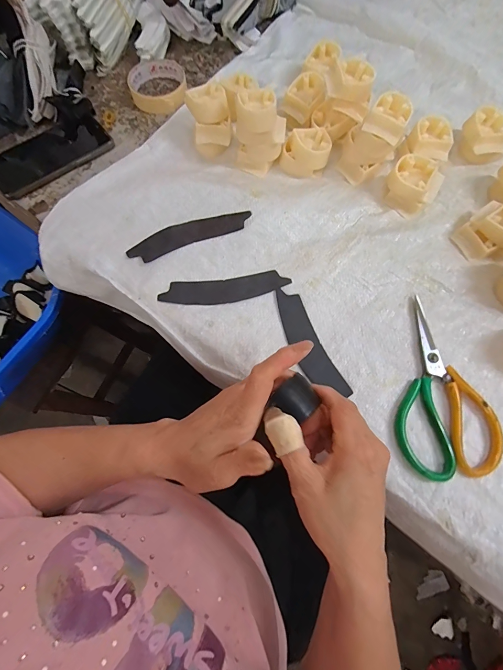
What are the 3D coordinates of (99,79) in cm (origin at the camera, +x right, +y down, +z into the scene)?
(-24.3, -40.8, 50.1)

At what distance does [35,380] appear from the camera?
1.975 feet

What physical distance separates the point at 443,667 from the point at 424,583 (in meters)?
0.184

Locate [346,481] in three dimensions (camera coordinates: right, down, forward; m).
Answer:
(0.061, 0.095, 0.202)

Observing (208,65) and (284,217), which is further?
(208,65)

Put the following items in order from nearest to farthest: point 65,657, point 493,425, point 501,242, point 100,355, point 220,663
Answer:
point 65,657 → point 220,663 → point 493,425 → point 501,242 → point 100,355

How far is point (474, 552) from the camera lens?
0.983ft

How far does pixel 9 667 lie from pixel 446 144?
2.012 feet

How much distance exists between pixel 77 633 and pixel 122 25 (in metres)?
0.735

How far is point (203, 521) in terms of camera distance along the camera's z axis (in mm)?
291

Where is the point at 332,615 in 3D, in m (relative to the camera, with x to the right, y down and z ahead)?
(0.059, 0.205, 0.229)

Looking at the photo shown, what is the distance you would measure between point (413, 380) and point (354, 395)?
0.067 meters

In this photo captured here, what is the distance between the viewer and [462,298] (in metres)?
0.378

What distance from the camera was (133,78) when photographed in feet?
1.578

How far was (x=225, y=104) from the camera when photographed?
1.329ft

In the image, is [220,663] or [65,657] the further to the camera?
[220,663]

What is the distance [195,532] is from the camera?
0.281 metres

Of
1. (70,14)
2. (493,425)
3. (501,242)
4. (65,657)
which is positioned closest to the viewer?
(65,657)

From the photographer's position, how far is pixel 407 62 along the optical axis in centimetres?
49.8

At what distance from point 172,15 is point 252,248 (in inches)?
18.45

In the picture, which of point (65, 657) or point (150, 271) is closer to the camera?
point (65, 657)

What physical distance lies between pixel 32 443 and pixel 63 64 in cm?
57.9

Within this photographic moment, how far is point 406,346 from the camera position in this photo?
35.9 centimetres
